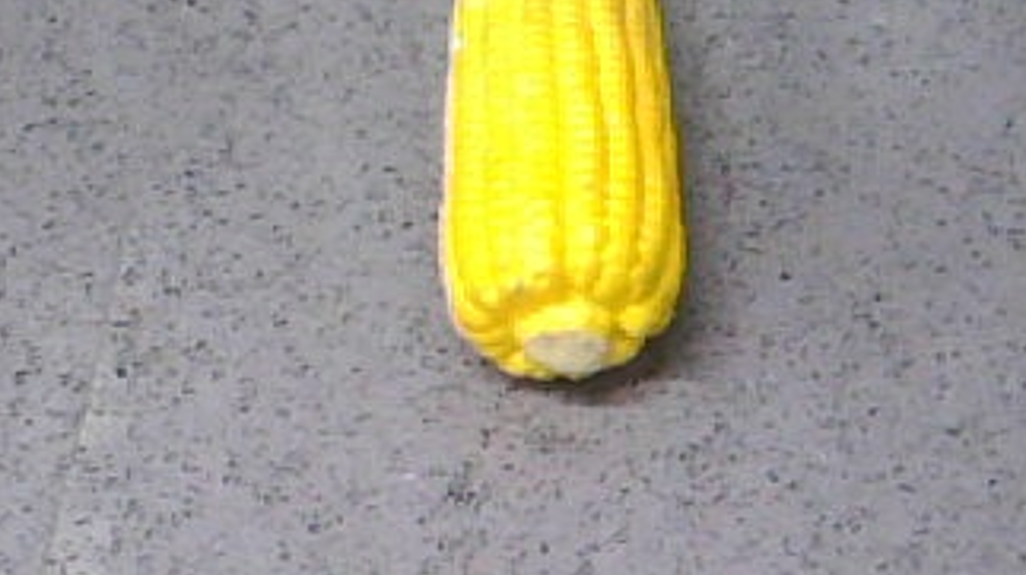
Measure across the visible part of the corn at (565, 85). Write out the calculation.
True size ~ 4.8 cm
Opposite edges: (449, 85), (668, 85)
Size in the image = 668 - 449 = 219 px
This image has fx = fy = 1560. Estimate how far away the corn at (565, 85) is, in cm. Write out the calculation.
Depth = focal length * true size / size in the image = 1560 * 4.8 / 219 = 34.2 cm
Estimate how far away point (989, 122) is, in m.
0.381
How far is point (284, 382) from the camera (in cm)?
34.4
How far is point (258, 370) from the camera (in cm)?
34.6
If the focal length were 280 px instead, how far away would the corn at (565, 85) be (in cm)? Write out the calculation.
Depth = focal length * true size / size in the image = 280 * 4.8 / 219 = 6.1 cm
